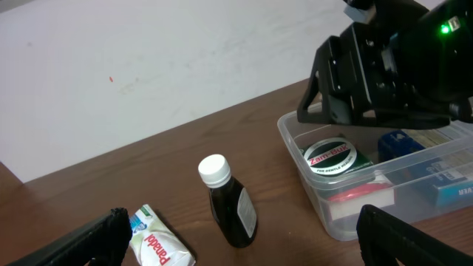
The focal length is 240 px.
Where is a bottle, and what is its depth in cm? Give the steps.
Pixel: (233, 213)
Edges: (211, 208), (246, 192)
Apparent size = sqrt((246 - 211)^2 + (208 - 192)^2) = 38 px
Actual size ≈ 4.3 cm
Depth = focal length * actual size / apparent size = 240 * 4.3 / 38 = 27.2 cm
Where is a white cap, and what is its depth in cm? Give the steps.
Pixel: (214, 167)
Edges: (207, 156), (221, 185)
Apparent size = sqrt((221 - 207)^2 + (185 - 156)^2) = 32 px
Actual size ≈ 3.3 cm
Depth = focal length * actual size / apparent size = 240 * 3.3 / 32 = 24.8 cm
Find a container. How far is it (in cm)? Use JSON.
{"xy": [414, 207], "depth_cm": 22.7}
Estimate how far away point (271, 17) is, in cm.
53.6
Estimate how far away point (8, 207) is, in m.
0.55
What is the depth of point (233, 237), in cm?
26.8
